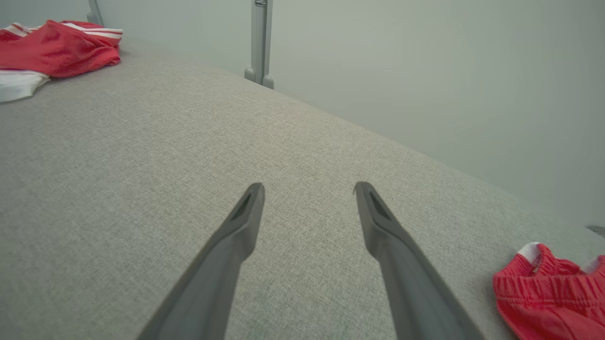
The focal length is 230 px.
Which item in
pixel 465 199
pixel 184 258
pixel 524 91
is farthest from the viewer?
pixel 524 91

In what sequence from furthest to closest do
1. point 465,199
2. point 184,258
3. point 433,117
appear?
1. point 433,117
2. point 465,199
3. point 184,258

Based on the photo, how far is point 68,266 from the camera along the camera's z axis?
0.143 meters

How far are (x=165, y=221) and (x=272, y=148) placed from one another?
124 mm

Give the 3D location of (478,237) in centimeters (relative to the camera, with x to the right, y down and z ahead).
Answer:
(16.5, 6.4, 21.3)

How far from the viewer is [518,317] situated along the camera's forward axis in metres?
0.142

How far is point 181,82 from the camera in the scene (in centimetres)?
33.6

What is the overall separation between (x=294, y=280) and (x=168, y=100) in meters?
0.264

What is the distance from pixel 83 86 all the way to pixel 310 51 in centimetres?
49.4

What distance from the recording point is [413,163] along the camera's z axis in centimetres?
28.5

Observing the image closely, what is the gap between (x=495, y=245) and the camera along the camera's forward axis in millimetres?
209

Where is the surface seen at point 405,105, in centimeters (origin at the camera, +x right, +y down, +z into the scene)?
(25.0, -15.4, 55.5)

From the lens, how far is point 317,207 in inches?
7.99

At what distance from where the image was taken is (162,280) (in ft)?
0.472

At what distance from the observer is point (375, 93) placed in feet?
1.903

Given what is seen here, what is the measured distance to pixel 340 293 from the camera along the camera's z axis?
0.506ft

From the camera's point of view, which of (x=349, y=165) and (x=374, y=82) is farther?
(x=374, y=82)

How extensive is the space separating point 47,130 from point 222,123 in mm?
172

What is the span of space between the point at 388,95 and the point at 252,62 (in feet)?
1.402

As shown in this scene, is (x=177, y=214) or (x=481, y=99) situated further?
(x=481, y=99)

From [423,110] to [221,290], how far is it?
1.941ft

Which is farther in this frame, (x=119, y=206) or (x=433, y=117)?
(x=433, y=117)

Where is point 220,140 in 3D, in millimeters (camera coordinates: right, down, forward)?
(-86, -31, 248)
